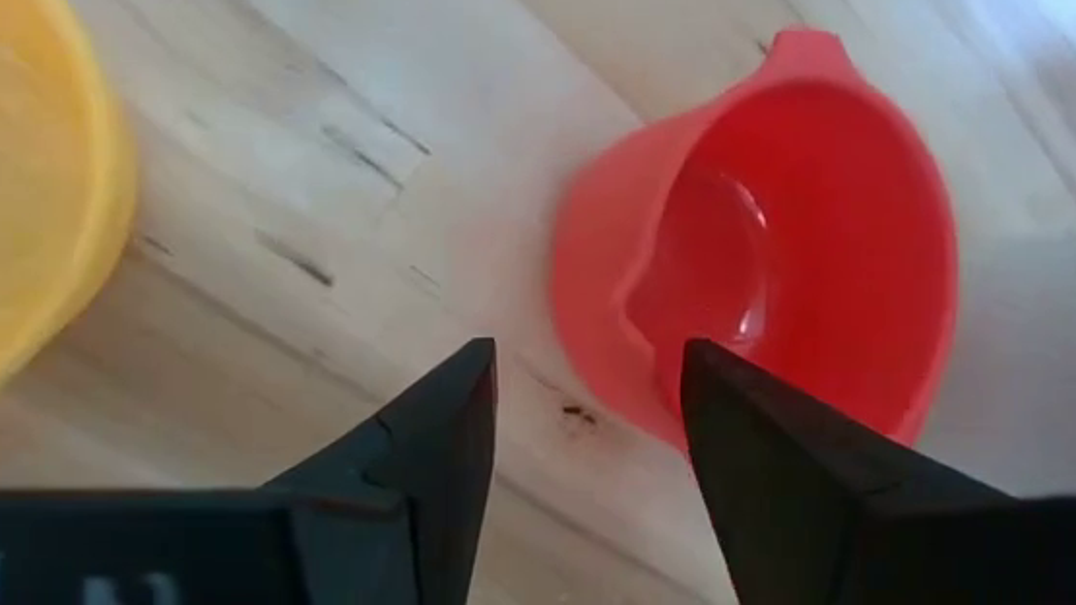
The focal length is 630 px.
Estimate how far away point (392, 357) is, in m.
0.143
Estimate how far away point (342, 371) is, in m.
0.138
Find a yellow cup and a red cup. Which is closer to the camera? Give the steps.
Yellow cup: at (18, 152), depth ≈ 11.3 cm
Red cup: at (755, 229), depth ≈ 17.5 cm
Depths: 11.3 < 17.5
Closer to the camera: yellow cup
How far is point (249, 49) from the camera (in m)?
0.129
